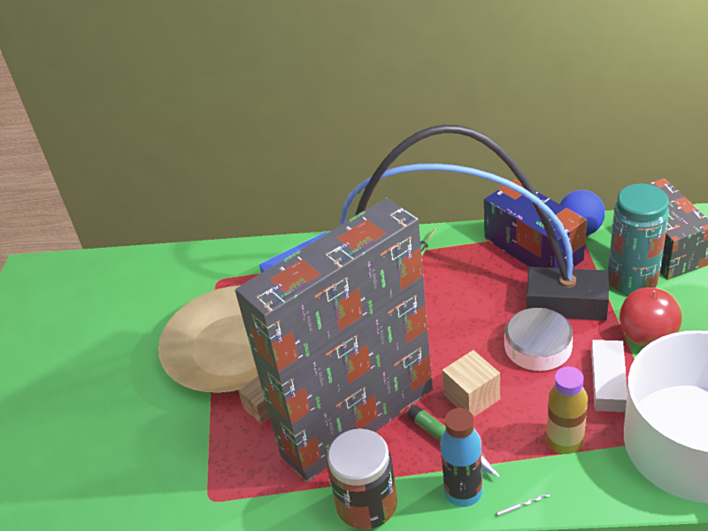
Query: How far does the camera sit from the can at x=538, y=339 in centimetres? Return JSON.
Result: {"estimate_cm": 115.5}
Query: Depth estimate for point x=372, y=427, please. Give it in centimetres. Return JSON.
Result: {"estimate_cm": 110.9}
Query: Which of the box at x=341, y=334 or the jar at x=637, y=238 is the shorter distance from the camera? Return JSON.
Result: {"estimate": "box"}
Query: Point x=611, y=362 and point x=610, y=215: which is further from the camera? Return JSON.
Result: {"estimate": "point x=610, y=215"}
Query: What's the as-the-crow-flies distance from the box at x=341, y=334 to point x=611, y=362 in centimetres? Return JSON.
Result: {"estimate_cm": 36.5}
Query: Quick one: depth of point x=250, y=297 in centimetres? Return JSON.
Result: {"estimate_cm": 90.8}
